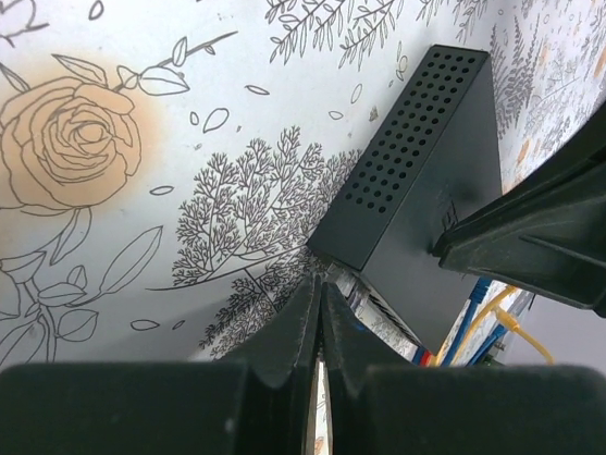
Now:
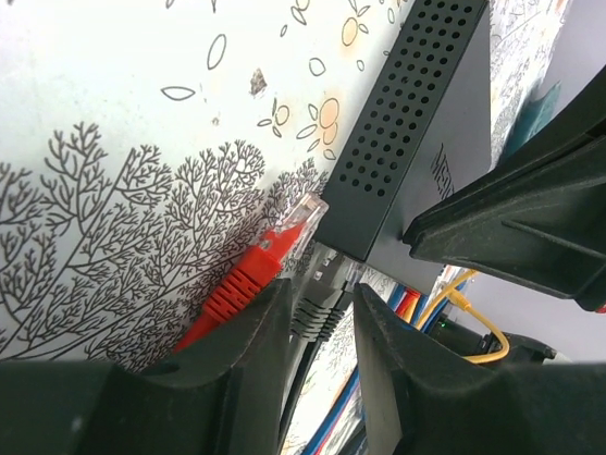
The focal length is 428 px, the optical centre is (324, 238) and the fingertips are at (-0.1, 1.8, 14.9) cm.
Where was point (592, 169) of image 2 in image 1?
[596, 189]
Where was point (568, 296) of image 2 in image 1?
[586, 306]
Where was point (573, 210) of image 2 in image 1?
[585, 227]
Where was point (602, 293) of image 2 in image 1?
out of view
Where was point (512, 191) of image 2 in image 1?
[527, 209]
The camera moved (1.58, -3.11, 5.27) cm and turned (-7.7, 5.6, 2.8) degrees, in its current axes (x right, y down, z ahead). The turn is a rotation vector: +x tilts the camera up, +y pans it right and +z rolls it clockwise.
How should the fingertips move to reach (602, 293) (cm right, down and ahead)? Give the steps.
Match in image 1: out of view, so can't triangulate
Estimated depth: about 17.4 cm
Right of the camera: about 11.5 cm
Down from the camera: about 2.3 cm
Offset = (right, down, depth) - fingertips = (11.5, 2.3, 17.4) - (-0.1, 1.8, 14.9) = (11.6, 0.5, 2.5) cm
Between the fingers? no
